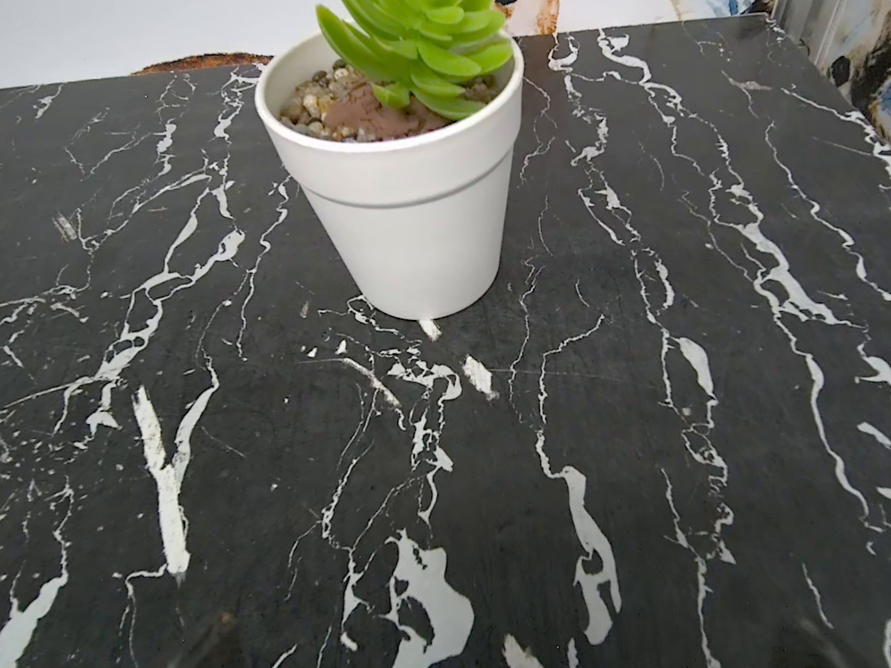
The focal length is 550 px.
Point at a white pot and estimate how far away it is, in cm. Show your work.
Position in the image: (405, 200)
Edge pixels: (291, 174), (508, 182)
Size in pixels = √((508 - 291)² + (182 - 174)²) = 217 px
Actual size ≈ 7.3 cm
Depth = focal length × actual size / size in pixels = 550 × 7.3 / 217 = 18.5 cm
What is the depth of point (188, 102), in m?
0.351
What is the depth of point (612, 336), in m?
0.226
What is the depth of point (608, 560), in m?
0.173
